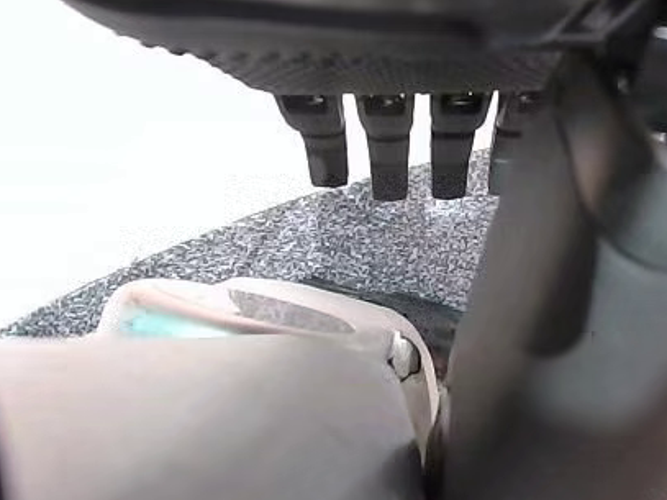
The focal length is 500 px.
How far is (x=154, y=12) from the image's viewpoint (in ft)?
0.21

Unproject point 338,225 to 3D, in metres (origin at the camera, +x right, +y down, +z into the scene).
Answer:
(0.006, -0.024, 0.499)

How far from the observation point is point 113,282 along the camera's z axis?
0.52m

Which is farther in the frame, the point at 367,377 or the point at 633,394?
the point at 367,377

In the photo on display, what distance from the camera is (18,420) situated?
7.5 cm

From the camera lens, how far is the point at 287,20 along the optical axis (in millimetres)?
61

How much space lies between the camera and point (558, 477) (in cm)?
7.4

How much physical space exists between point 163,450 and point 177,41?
58 mm

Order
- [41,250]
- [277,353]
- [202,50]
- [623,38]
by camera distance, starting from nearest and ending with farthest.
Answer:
1. [623,38]
2. [202,50]
3. [277,353]
4. [41,250]

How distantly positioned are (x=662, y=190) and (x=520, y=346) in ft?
0.10

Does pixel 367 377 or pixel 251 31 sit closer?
pixel 251 31

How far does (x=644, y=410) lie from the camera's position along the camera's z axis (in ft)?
0.20

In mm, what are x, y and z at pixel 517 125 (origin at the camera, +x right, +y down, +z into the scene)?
(44, -30, 113)

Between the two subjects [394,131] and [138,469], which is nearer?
[138,469]

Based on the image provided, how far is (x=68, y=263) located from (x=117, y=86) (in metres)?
0.18

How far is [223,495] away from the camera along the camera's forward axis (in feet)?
0.25

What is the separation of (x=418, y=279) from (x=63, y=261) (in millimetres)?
340

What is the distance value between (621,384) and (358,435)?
0.06m

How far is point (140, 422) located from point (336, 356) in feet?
0.15

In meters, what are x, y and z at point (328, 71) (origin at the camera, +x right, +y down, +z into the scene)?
(-0.001, -0.028, 0.078)

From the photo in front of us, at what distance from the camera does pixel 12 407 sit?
7.6 centimetres

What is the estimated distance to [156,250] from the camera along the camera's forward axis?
51.2 centimetres

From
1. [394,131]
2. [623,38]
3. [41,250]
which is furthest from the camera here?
[41,250]
